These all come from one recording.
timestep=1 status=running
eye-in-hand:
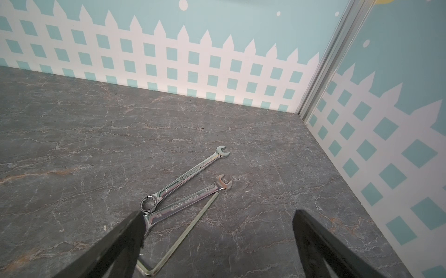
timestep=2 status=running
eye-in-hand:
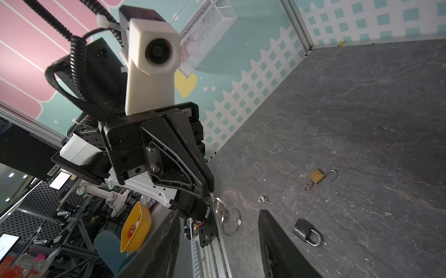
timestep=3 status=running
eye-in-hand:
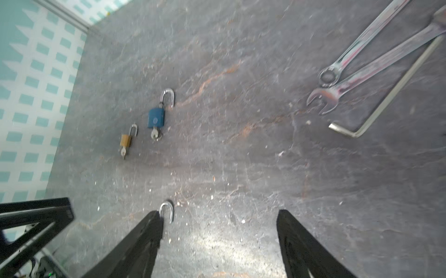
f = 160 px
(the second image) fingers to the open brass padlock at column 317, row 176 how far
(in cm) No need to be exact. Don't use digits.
thirty-six centimetres
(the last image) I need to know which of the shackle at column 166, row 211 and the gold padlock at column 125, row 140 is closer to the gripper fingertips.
the shackle
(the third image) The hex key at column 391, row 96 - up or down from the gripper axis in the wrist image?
up
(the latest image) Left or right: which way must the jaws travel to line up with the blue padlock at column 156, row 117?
left
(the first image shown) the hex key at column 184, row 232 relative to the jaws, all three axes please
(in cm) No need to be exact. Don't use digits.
four centimetres to the left, nine centimetres down, five centimetres forward
